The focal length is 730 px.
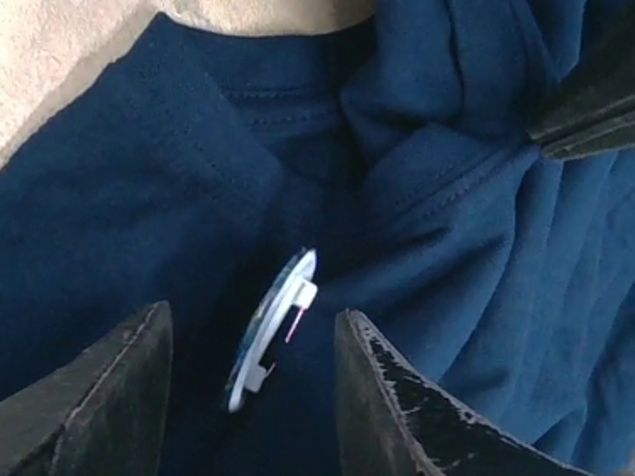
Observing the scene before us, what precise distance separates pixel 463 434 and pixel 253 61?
0.116 meters

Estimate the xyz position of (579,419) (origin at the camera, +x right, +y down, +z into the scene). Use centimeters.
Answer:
(9.7, 6.7, 27.7)

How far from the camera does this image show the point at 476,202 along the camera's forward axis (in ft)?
0.565

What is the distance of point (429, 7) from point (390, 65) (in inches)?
0.60

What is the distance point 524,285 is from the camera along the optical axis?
189 millimetres

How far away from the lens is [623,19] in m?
0.143

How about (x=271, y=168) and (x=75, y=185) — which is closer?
(x=75, y=185)

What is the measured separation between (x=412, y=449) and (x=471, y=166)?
4.12 inches

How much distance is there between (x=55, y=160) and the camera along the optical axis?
0.150m

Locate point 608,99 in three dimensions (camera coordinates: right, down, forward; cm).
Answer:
(5.7, -2.7, 14.5)

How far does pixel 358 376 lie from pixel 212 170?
0.076 m

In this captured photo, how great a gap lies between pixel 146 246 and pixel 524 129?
94 millimetres

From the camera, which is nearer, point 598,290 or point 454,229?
point 454,229

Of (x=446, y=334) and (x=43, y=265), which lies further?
(x=446, y=334)

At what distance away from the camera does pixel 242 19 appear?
17.7 centimetres

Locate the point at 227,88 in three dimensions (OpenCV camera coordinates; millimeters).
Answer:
(-22, -35, 172)

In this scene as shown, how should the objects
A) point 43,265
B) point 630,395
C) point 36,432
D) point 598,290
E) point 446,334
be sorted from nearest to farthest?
point 36,432, point 43,265, point 446,334, point 598,290, point 630,395

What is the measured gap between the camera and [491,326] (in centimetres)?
18.4

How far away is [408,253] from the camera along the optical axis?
170 millimetres

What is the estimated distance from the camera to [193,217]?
0.557 feet

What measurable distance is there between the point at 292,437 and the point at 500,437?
83 millimetres

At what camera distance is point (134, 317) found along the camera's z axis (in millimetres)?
132

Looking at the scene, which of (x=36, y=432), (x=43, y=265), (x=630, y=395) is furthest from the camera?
(x=630, y=395)
